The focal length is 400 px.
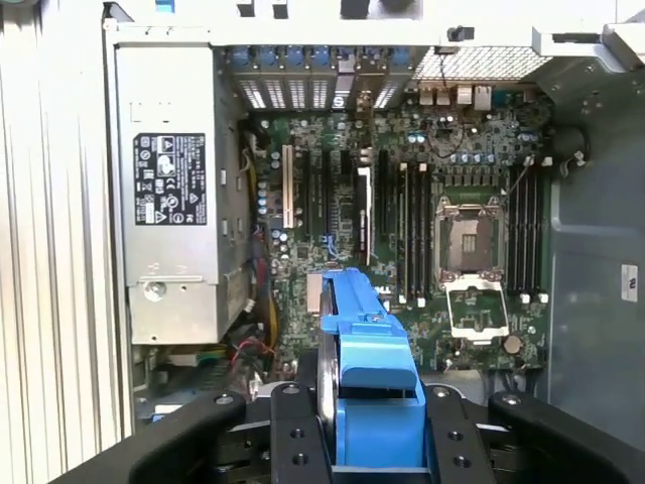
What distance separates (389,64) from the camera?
0.31 meters

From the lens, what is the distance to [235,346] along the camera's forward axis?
1.194 feet

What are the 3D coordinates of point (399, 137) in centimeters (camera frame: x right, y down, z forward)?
(8.1, -11.6, 42.1)

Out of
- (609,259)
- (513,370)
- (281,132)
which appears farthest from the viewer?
(513,370)

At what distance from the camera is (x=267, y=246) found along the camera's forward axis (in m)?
0.43

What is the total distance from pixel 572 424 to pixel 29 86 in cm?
55.0

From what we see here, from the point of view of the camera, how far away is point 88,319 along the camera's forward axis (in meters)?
0.45

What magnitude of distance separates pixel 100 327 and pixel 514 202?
1.579 feet

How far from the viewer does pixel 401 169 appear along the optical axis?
41.2 centimetres

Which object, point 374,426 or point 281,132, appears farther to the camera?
point 281,132

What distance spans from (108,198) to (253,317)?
0.592ft

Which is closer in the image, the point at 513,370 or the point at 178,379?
the point at 178,379

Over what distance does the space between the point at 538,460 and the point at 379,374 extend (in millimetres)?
46

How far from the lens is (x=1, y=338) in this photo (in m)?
0.44

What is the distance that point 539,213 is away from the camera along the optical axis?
43.1 centimetres

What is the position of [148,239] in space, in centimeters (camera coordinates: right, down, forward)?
(-12.3, -0.5, 27.9)

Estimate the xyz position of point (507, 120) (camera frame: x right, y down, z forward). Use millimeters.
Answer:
(197, -136, 423)

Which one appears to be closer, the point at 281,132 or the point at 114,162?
the point at 114,162

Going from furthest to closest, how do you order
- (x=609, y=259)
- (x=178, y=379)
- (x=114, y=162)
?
(x=609, y=259) → (x=178, y=379) → (x=114, y=162)

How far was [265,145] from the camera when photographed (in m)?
0.41

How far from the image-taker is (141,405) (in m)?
0.30

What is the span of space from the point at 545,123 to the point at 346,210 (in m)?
0.23

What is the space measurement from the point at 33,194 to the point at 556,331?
0.59m
